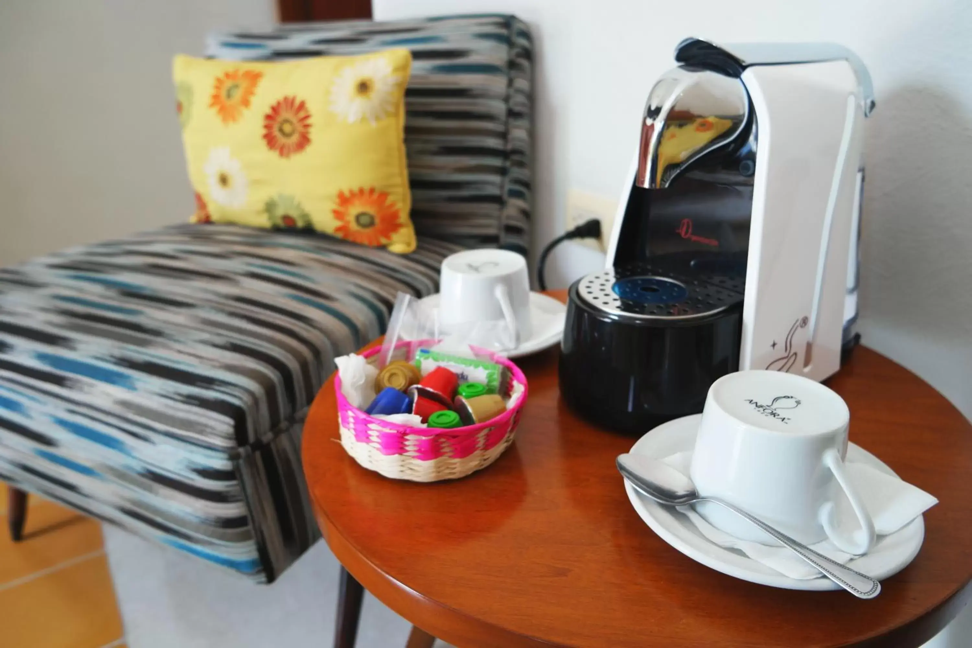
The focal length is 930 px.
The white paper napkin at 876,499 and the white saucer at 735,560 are 0.086 metres apart.
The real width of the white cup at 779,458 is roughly 0.090 metres.
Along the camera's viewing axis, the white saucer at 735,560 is 0.464 metres out.
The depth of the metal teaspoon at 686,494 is 0.490 metres.
